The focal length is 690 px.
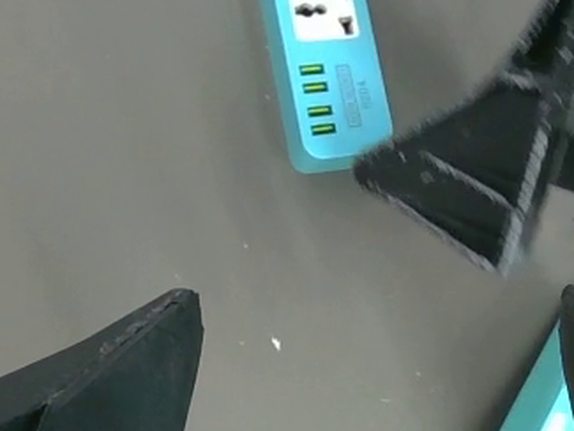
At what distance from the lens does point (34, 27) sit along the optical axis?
35.6cm

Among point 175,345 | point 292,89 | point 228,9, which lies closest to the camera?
point 175,345

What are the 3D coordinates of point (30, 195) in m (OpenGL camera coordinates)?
(-0.120, 0.010, -0.342)

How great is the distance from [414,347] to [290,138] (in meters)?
0.13

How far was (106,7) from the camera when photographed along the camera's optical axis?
1.194 feet

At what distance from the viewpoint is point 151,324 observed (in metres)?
0.12

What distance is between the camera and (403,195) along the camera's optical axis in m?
0.26

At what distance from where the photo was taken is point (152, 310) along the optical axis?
132mm

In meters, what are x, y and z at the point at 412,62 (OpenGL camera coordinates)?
(0.073, 0.088, -0.393)

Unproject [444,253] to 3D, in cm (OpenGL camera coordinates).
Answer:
(8.8, -2.1, -37.7)

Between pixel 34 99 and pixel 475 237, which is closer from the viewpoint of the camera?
pixel 475 237

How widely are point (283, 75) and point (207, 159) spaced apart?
0.191 feet

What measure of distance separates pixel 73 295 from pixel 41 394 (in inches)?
10.03

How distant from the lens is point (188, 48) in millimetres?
369

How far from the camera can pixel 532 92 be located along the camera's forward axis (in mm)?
213

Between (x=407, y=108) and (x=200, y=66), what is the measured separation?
0.379 feet

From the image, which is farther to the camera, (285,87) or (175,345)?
(285,87)

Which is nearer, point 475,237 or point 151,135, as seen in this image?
point 475,237

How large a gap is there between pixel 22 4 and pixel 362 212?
200 mm

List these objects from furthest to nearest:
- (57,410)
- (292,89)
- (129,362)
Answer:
(292,89)
(129,362)
(57,410)

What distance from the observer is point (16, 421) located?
8.3cm

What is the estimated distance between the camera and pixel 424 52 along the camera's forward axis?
0.40m

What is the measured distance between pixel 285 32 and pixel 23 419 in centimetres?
29.0
